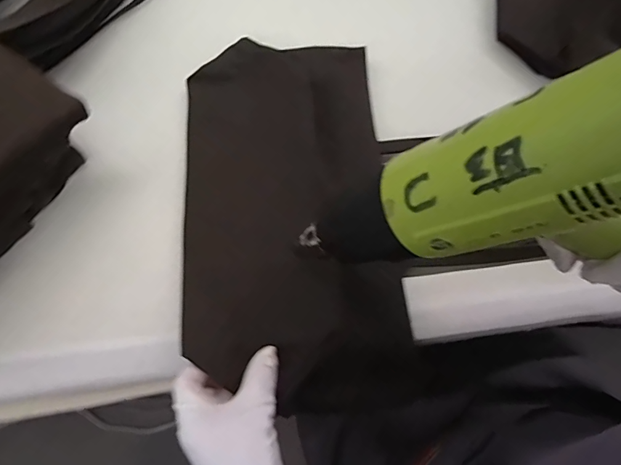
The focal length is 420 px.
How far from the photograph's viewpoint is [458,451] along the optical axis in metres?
0.41

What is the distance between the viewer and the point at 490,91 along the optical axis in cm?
59.0

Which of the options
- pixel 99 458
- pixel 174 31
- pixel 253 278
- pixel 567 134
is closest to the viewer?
pixel 567 134

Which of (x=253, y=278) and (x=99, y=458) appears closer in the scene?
(x=253, y=278)

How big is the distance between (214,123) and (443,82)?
0.36 metres

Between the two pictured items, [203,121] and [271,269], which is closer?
[271,269]

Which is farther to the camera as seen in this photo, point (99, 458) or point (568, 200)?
point (99, 458)

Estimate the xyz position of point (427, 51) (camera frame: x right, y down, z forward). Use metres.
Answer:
(0.169, -0.260, 0.601)

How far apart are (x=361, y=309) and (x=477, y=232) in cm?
18.4

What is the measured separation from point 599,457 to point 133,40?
644 mm

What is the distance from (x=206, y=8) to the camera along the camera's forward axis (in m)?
0.59

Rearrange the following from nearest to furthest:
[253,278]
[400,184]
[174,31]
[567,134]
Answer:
[567,134], [400,184], [253,278], [174,31]

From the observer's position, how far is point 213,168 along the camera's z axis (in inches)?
17.25

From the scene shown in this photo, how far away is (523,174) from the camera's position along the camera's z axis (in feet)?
0.63

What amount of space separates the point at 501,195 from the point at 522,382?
37.1 cm

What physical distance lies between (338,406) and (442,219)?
216 millimetres

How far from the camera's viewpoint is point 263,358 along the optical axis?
340 mm

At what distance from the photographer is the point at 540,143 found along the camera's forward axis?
18.6 cm

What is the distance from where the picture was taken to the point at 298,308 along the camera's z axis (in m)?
0.38

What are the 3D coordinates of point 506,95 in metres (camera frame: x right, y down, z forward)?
(0.273, -0.192, 0.582)

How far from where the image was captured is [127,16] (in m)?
0.55

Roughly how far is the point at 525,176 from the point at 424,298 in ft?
0.76

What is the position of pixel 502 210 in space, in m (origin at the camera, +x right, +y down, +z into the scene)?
(0.094, -0.011, 0.206)
